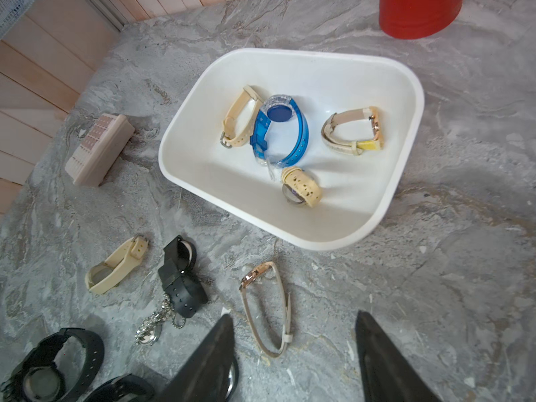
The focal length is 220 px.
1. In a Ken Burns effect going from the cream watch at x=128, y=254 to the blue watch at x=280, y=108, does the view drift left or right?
right
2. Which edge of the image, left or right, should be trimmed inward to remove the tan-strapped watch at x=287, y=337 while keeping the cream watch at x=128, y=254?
right
